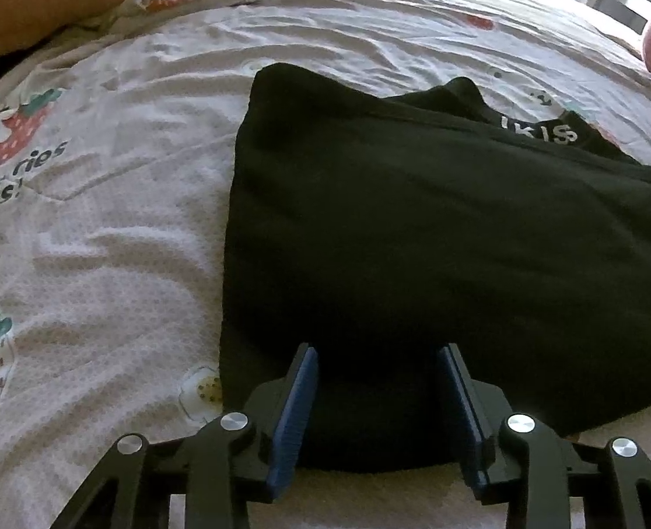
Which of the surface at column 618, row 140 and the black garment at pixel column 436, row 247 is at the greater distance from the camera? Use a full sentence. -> From the camera's viewpoint, the farther of the surface at column 618, row 140 and the black garment at pixel column 436, row 247 is the surface at column 618, row 140.
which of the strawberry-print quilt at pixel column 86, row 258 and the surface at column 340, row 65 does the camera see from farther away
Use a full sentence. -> Seen from the camera, of the strawberry-print quilt at pixel column 86, row 258 and the surface at column 340, row 65 the further one is the surface at column 340, row 65.
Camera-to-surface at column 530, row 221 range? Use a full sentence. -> From where the picture was taken, the surface at column 530, row 221 is about 16.3 cm away.
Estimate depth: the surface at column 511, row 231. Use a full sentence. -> The z-distance from the camera to the surface at column 511, row 231 is 15.8 cm.
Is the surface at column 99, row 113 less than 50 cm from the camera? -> yes
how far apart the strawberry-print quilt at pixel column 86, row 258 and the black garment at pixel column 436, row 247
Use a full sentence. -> Going straight from the strawberry-print quilt at pixel column 86, row 258 to the black garment at pixel column 436, row 247 covers 17.9 cm.
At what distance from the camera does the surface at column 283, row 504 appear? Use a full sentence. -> The depth of the surface at column 283, row 504 is 10.9 cm.
